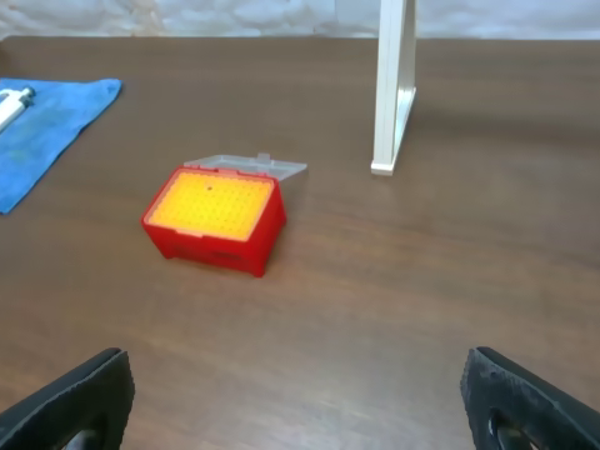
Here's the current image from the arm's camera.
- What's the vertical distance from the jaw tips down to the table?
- about 24.3 centimetres
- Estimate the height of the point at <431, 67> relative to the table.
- about 0.0 centimetres
